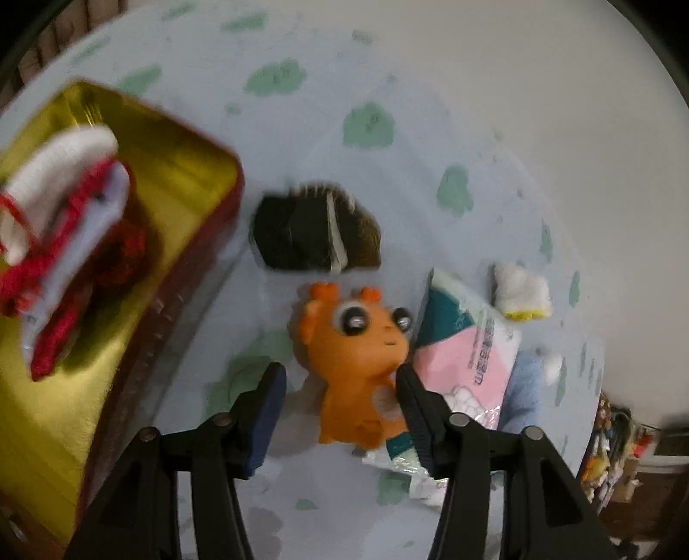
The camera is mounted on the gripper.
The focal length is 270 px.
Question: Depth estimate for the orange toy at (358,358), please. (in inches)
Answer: 4.4 inches from the camera.

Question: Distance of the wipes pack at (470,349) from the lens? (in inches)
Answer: Estimated at 5.7 inches.

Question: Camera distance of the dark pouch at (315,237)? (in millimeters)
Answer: Its depth is about 125 millimeters.

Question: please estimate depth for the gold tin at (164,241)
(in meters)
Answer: The camera is 0.109 meters from the gold tin at (164,241).

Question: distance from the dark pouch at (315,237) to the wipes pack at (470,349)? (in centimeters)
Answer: Looks like 11.1 centimeters.

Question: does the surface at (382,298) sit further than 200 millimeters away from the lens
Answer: no

